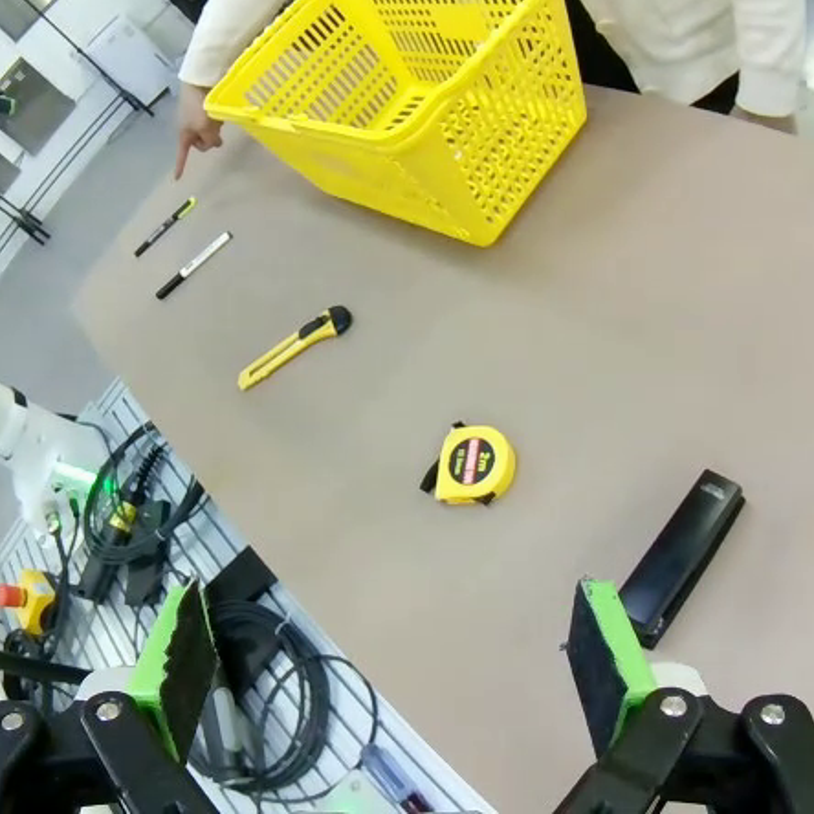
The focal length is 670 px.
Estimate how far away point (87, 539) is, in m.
0.911
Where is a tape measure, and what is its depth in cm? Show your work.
Position in the image: (473, 470)
Edges: (454, 504), (495, 430)
Size in the image = √((495 − 454)² + (504 − 430)²) = 85 px
Real size ≈ 6.5 cm
Depth = focal length × real size / size in the image = 670 × 6.5 / 85 = 51.2 cm
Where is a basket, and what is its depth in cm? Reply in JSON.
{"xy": [411, 143], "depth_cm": 46.3}
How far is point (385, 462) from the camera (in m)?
0.571
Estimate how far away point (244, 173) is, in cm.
93.4
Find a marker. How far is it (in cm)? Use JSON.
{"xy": [220, 241], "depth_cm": 87.3}
